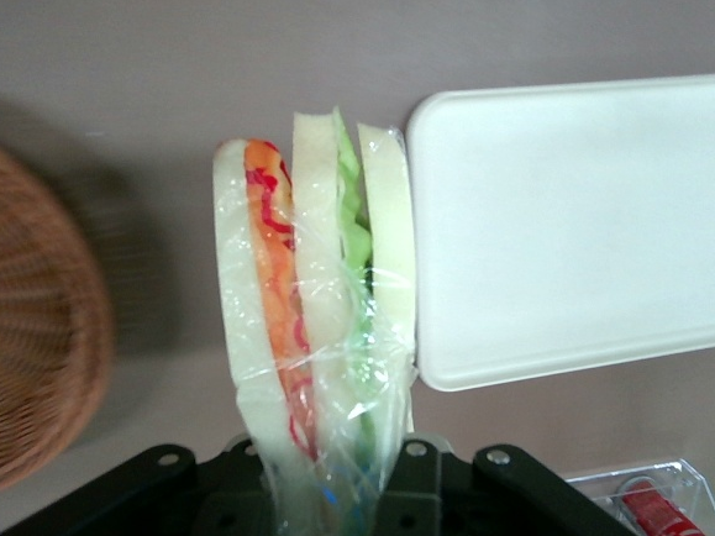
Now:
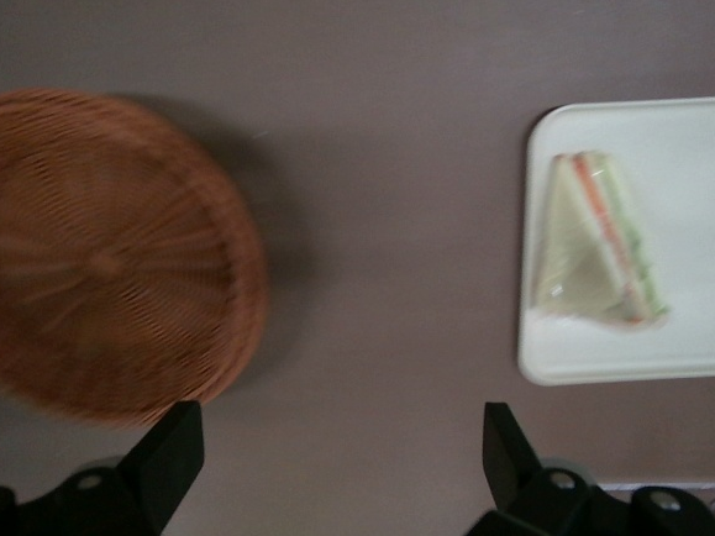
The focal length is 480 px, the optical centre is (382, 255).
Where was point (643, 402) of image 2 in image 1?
[549, 397]
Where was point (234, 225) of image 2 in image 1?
[58, 242]
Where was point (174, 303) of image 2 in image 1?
[0, 343]
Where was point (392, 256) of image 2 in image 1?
hidden
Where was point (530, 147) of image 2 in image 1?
[409, 136]
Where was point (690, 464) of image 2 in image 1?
[597, 454]
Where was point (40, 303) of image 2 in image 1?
out of view
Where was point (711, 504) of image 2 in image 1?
[619, 490]
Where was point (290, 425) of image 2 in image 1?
hidden
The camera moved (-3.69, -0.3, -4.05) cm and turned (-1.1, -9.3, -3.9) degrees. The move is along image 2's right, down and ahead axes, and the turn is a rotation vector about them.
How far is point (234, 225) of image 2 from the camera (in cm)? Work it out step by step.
Same point in image 1: (58, 242)
Lens distortion: small
Corrected for the turn = (58, 242) rotated by (1.1, 9.3, 3.9) degrees = (162, 217)
Parallax in x = 162 - 234 = -72 px
Pixels from centre = 162 - 382 = -220 px
Depth = (focal length × move right - pixels from centre × move ahead) / parallax = (480 × (-3.69) - (-220) × (-4.05)) / (-72) = (-1771.2 - 891) / (-72) = -2662.2 / (-72) = 37.0 cm
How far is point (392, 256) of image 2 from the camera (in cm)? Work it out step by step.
Same point in image 1: hidden, so can't triangulate
Estimated depth ≈ 43.9 cm
